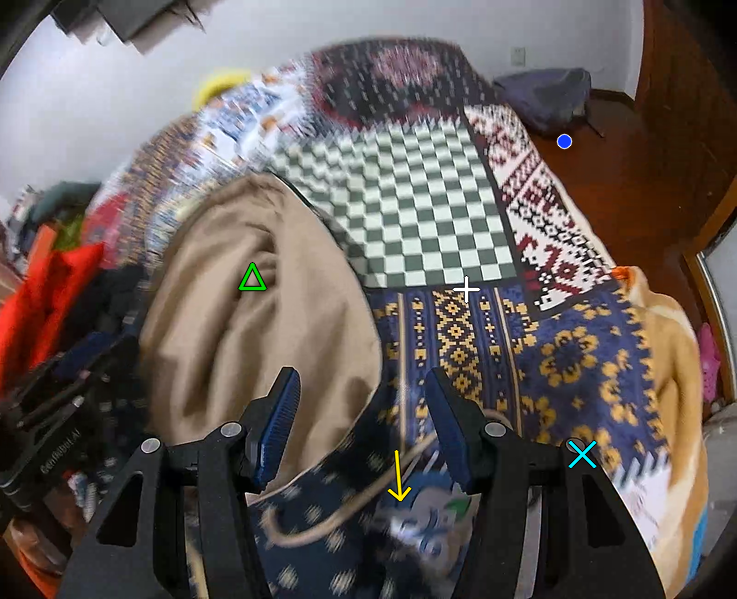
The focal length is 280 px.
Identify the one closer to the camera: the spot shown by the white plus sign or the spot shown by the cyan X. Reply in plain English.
Of the spot shown by the white plus sign and the spot shown by the cyan X, nearest the camera position is the spot shown by the cyan X.
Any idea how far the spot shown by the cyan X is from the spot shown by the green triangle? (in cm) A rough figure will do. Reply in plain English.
Going straight from the spot shown by the cyan X to the spot shown by the green triangle covers 20 cm.
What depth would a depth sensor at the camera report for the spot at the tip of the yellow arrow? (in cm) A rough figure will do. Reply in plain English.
The depth of the spot at the tip of the yellow arrow is 14 cm.
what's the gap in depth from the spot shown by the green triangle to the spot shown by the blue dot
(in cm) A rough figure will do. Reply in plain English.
Relative to the spot shown by the green triangle, the spot shown by the blue dot is further back by 60 cm.
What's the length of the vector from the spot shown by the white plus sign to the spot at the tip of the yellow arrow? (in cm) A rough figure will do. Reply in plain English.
Straight-line distance, the spot shown by the white plus sign to the spot at the tip of the yellow arrow: 15 cm.
